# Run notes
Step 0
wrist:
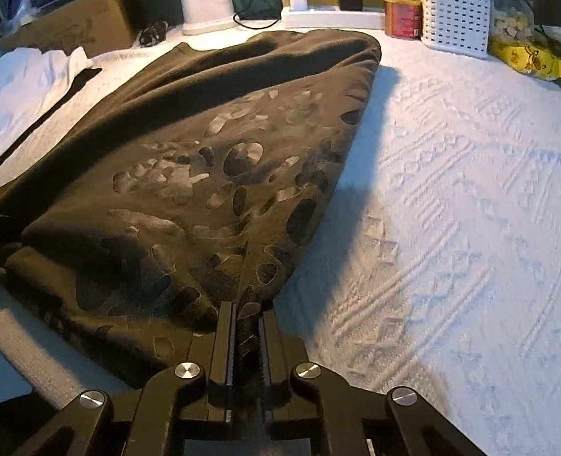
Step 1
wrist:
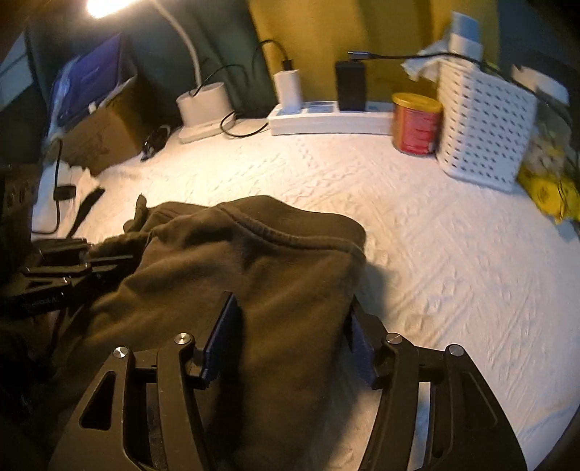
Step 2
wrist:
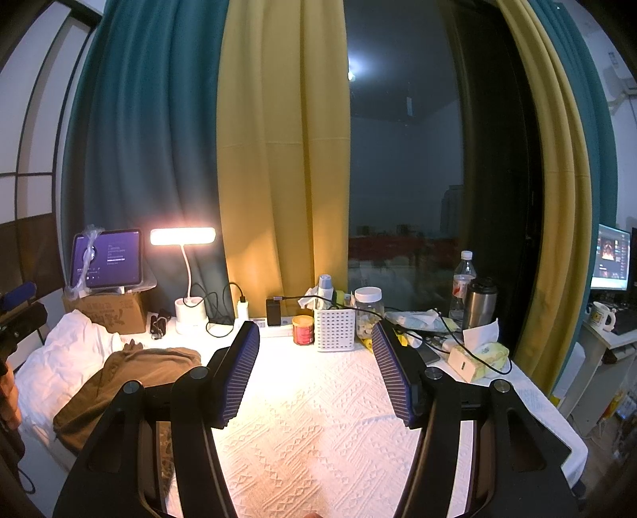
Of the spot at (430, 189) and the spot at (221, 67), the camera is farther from the spot at (430, 189).
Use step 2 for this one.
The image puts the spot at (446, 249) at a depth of 92.4 centimetres.
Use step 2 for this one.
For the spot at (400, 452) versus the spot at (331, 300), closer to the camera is the spot at (400, 452).
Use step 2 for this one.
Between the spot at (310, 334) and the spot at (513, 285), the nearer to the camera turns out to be the spot at (310, 334).
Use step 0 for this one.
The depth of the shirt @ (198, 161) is 17.7 centimetres.
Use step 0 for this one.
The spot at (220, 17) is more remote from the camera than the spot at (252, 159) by 29.5 centimetres.
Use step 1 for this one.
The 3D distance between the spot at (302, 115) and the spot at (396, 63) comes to 14.8 centimetres.
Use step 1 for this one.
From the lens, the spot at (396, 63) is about 19.4 centimetres away.
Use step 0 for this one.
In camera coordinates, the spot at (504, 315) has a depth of 11.5 centimetres.
